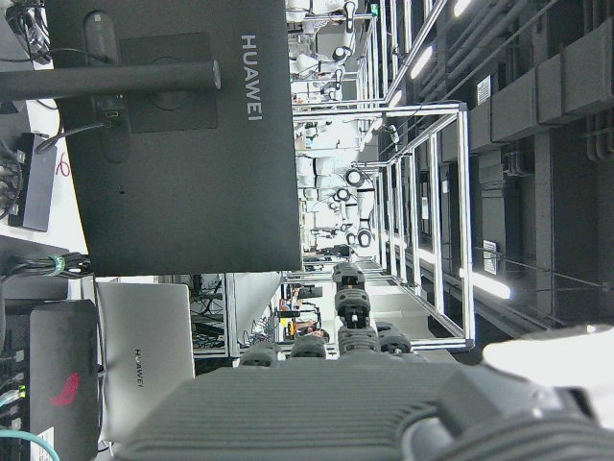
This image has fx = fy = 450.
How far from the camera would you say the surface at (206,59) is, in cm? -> I'd estimate 60.0 cm.
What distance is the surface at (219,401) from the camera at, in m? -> 0.088 m, roughly.
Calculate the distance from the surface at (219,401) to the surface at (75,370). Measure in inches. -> Estimated: 27.8 in.
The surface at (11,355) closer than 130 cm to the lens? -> Yep
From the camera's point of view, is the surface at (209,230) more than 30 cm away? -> Yep
